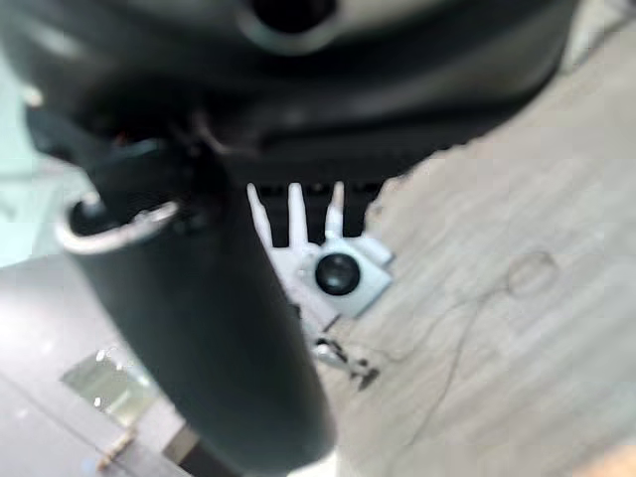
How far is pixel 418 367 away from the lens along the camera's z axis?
1291mm

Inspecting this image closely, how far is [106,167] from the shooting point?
2.19 inches

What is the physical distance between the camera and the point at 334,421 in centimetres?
10.9

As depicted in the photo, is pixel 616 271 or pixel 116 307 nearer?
pixel 116 307

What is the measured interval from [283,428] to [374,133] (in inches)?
3.35

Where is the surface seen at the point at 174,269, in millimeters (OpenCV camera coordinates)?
(-29, 4, 61)

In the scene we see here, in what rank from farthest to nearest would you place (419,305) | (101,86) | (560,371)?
(419,305), (560,371), (101,86)

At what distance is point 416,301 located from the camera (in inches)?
60.27

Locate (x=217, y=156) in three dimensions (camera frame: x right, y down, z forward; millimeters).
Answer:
(-21, -20, 64)

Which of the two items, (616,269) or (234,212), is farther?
(616,269)

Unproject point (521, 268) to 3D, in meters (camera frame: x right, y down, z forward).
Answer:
(0.814, 0.080, 1.199)

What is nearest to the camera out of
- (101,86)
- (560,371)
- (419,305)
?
(101,86)

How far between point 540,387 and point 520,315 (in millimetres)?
272

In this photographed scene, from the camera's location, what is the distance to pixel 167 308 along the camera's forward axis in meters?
0.064

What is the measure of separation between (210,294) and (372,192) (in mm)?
59

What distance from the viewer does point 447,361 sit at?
120.0 cm

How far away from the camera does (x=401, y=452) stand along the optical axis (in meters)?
1.103

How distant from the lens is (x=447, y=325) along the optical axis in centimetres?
131.1

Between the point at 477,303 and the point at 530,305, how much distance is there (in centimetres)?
21.4

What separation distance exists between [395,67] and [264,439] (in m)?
0.099

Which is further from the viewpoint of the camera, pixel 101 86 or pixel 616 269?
pixel 616 269

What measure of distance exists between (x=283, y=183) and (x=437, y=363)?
1353mm

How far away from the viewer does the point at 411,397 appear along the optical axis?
4.016ft
